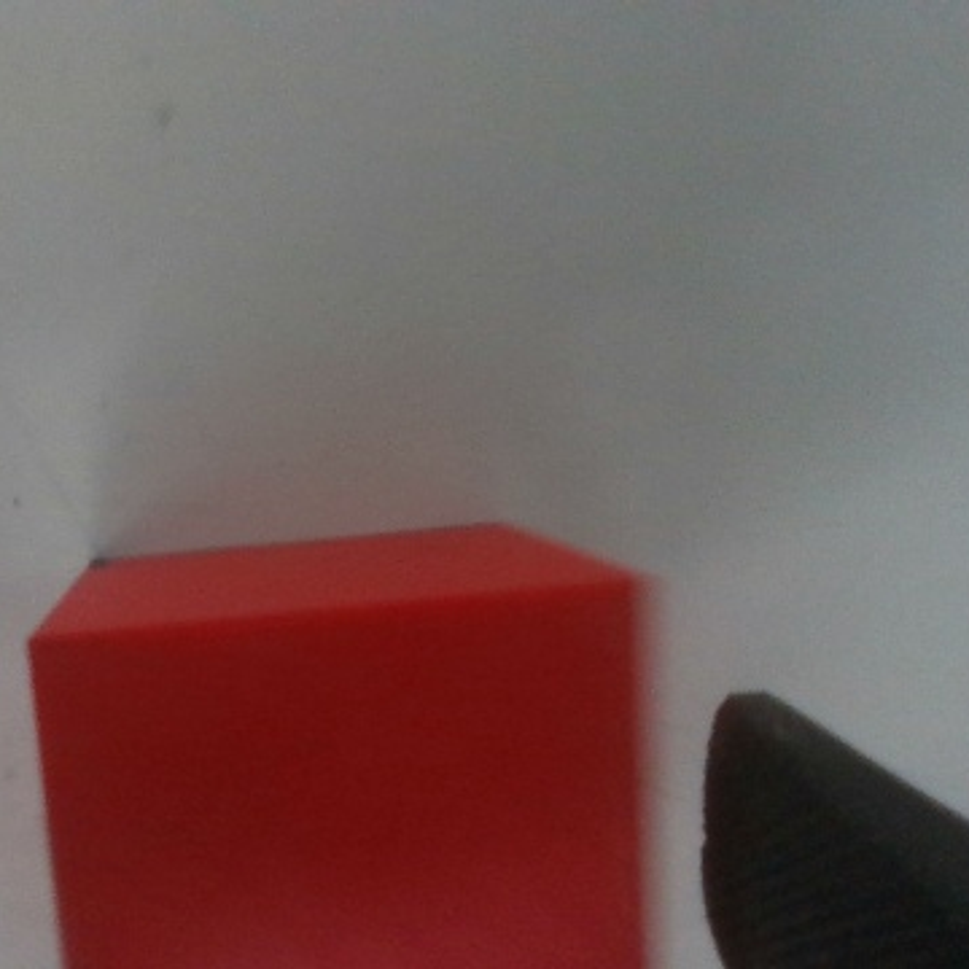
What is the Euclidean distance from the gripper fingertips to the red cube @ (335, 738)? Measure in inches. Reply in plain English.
The red cube @ (335, 738) lies roughly 0.5 inches from the fingertips.
